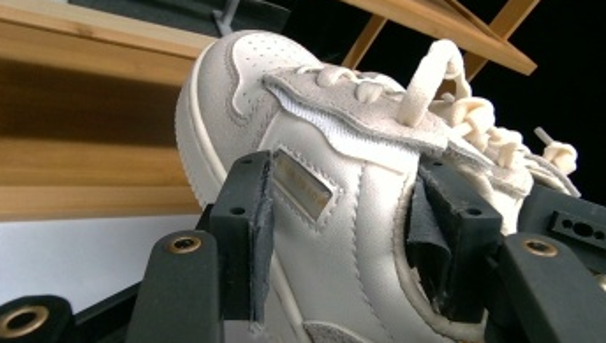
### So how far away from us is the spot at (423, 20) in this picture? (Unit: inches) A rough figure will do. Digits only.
10

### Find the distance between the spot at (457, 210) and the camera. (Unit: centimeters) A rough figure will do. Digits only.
7

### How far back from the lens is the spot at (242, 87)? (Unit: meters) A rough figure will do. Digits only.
0.12

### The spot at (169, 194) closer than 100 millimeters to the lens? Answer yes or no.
No

